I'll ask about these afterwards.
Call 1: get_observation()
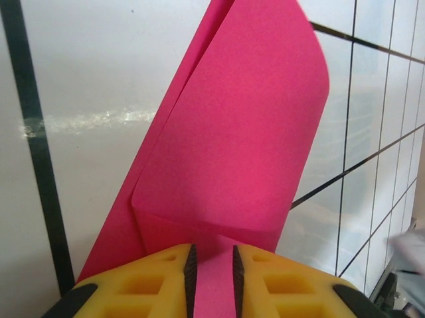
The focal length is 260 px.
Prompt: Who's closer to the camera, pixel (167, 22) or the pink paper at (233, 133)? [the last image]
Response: pixel (167, 22)

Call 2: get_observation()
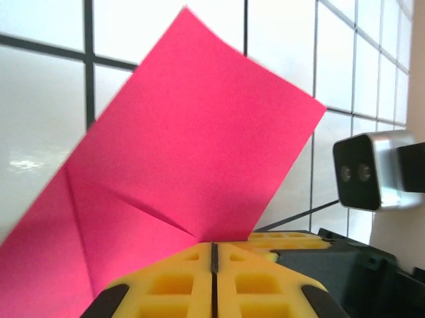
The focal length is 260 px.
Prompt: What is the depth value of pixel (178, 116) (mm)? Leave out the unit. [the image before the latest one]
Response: 87

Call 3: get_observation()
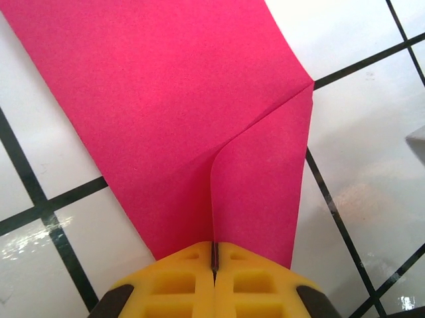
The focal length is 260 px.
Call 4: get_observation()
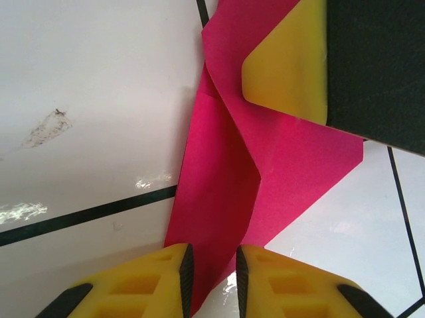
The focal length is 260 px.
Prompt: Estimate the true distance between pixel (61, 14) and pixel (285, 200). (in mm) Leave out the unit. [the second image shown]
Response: 190

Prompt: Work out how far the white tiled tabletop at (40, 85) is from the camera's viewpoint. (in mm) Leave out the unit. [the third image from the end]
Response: 97

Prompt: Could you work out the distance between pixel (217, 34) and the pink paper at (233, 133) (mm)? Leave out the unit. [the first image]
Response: 37

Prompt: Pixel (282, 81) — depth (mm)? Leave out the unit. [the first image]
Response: 124

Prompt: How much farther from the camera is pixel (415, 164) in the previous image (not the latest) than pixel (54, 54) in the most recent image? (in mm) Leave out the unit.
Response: 56

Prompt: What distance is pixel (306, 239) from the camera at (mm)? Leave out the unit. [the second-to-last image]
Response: 112

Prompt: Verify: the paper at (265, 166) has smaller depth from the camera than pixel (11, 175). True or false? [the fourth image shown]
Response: False.

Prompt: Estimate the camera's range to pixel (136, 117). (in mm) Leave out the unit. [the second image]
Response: 122

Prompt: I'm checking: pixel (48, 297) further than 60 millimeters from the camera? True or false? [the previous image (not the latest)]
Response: True.

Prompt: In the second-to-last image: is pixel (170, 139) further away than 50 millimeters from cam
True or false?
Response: True.

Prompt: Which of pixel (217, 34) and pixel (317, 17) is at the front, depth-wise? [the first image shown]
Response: pixel (217, 34)

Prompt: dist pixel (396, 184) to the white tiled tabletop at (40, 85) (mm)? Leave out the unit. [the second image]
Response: 159

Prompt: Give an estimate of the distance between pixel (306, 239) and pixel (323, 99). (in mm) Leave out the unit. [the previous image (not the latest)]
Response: 66

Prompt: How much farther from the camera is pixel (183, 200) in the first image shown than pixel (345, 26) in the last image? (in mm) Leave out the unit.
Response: 30

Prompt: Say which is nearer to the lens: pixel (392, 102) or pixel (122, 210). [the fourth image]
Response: pixel (392, 102)

